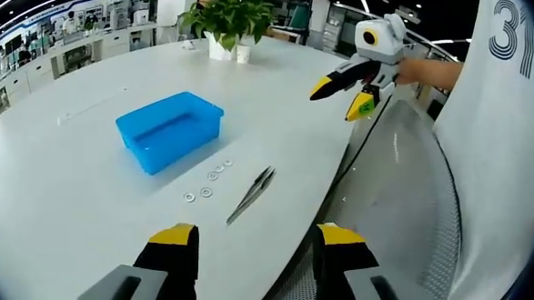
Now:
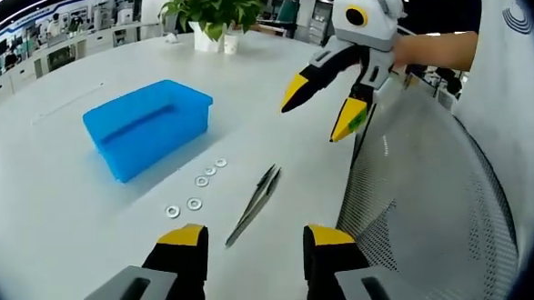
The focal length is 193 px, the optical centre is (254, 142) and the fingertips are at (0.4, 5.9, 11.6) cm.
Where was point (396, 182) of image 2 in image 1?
[375, 182]
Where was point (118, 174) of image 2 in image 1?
[147, 167]
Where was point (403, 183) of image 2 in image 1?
[380, 183]
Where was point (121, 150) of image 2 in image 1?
[152, 150]
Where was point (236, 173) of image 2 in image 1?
[239, 171]
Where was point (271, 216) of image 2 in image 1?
[263, 205]
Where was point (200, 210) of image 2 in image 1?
[210, 197]
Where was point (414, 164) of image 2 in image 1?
[391, 168]
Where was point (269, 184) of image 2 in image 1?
[264, 181]
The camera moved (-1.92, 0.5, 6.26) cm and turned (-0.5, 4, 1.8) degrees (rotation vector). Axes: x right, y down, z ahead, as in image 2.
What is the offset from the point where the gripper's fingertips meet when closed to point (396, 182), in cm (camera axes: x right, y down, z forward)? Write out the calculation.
In image 1: (375, 182)
Lens distortion: too large to triangulate
Depth ≈ 20.0 cm
Right of the camera ≈ 18.7 cm
Down from the camera ≈ 5.3 cm
From the fingertips = (right, down, depth) − fingertips = (18.7, 5.3, 20.0) − (0.4, 5.9, 11.6) = (18.3, -0.6, 8.4) cm
Between the fingers? no
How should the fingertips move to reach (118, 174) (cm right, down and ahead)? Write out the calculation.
In image 1: (147, 167)
Lens distortion: too large to triangulate
Depth ≈ 17.1 cm
Right of the camera ≈ -14.9 cm
Down from the camera ≈ 3.5 cm
From the fingertips = (right, down, depth) − fingertips = (-14.9, 3.5, 17.1) − (0.4, 5.9, 11.6) = (-15.3, -2.4, 5.5) cm
Between the fingers? no
